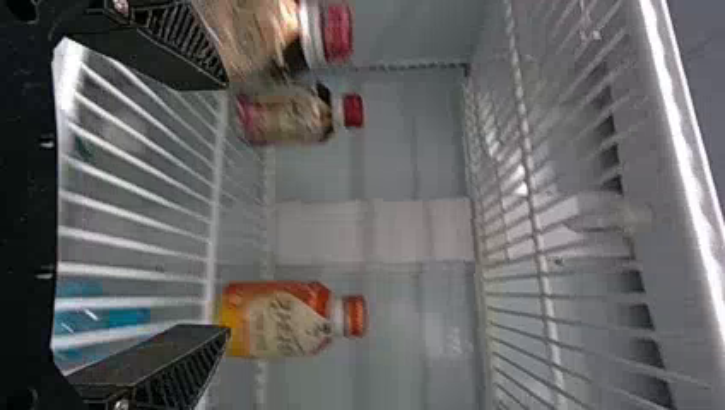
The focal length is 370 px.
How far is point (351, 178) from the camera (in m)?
0.53
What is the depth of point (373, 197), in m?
0.52
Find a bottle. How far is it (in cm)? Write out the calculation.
Location: (286, 316)
Endpoints: (218, 320), (366, 320)
Size in pixels = 366 - 218 = 148 px
Physical size ≈ 12.6 cm
Distance = focal length × physical size / size in pixels = 370 × 12.6 / 148 = 31.5 cm
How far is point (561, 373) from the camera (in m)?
0.28
